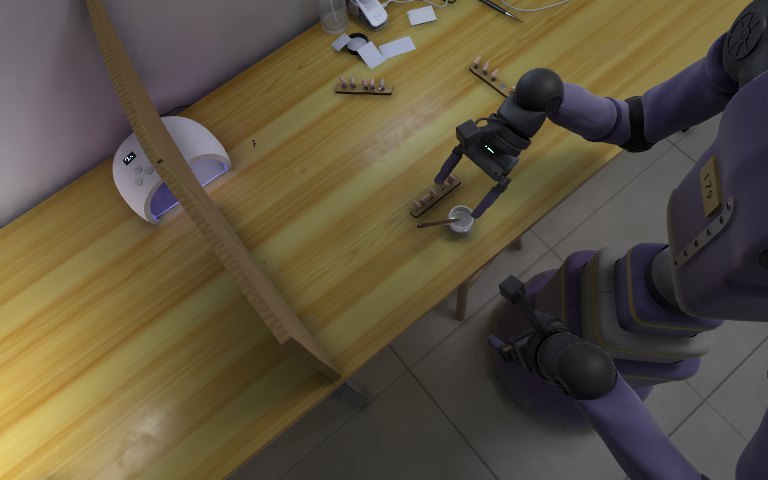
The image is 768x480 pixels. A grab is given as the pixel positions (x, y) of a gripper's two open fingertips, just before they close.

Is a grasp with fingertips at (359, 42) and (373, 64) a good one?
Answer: No

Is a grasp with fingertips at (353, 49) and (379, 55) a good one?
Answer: No

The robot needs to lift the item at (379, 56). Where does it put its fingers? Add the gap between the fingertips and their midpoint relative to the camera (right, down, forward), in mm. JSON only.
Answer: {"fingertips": [[355, 61], [375, 42]], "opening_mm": 59, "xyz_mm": [-38, -384, 1018]}

